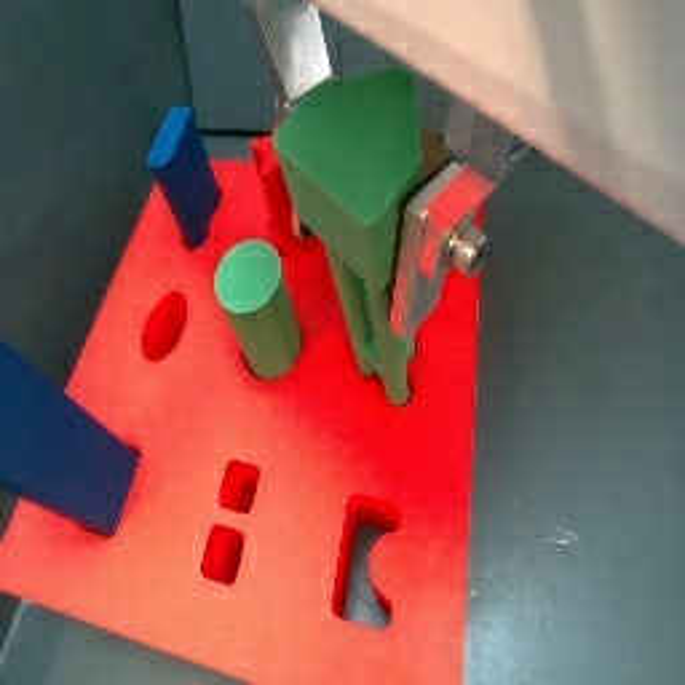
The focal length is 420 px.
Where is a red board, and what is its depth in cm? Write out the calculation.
Position in the image: (228, 552)
Endpoints: (81, 359), (468, 509)
Size in pixels = sqrt((468 - 81)**2 + (509 - 359)**2) = 415 px
Real size ~ 22.5 cm
Depth = focal length * real size / size in pixels = 420 * 22.5 / 415 = 22.8 cm
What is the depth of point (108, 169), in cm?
31.4
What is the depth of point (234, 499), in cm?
22.0
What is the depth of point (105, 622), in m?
0.193
